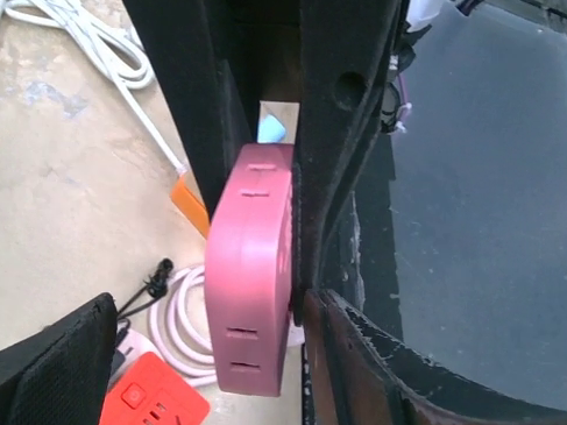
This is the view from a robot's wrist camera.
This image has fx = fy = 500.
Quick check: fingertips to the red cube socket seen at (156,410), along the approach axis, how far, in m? 0.041 meters forward.
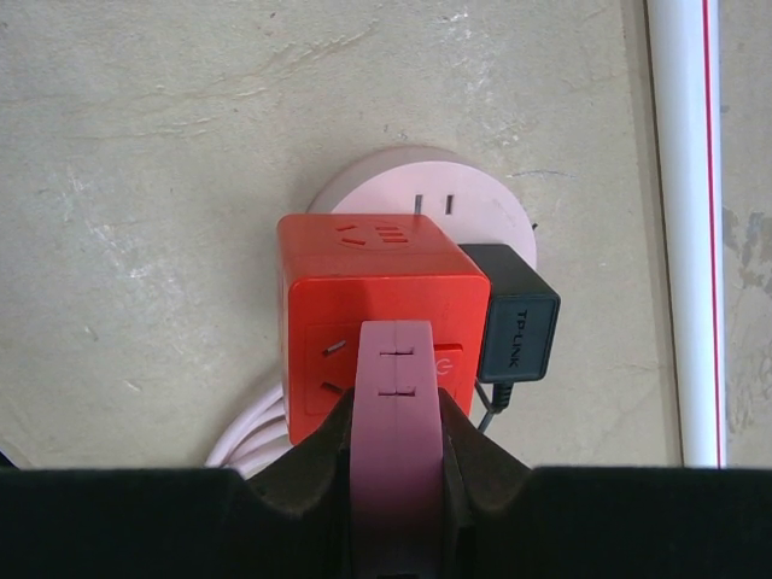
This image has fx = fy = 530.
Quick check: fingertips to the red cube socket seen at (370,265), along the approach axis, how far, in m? 0.027 meters forward.
